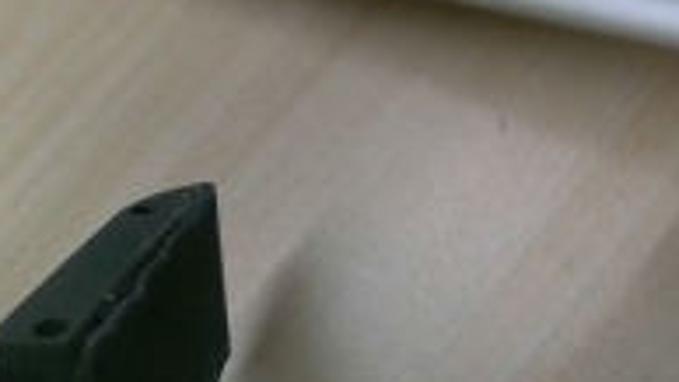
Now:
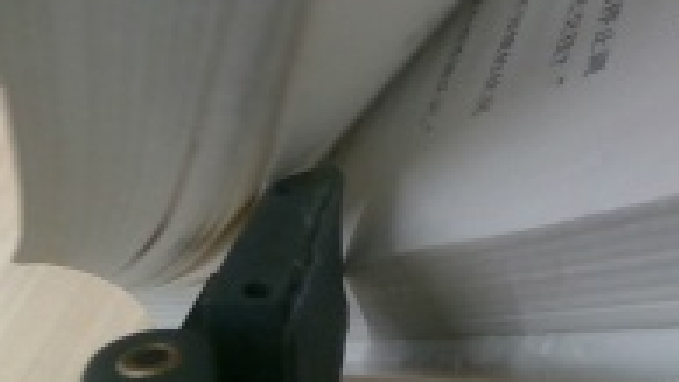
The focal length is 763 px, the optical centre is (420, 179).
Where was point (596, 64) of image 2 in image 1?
out of view
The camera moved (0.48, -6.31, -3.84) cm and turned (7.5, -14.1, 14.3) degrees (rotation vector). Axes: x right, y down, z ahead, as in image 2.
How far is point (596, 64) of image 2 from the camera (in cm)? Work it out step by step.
In image 1: out of view, so can't triangulate
Depth ≈ 8.3 cm
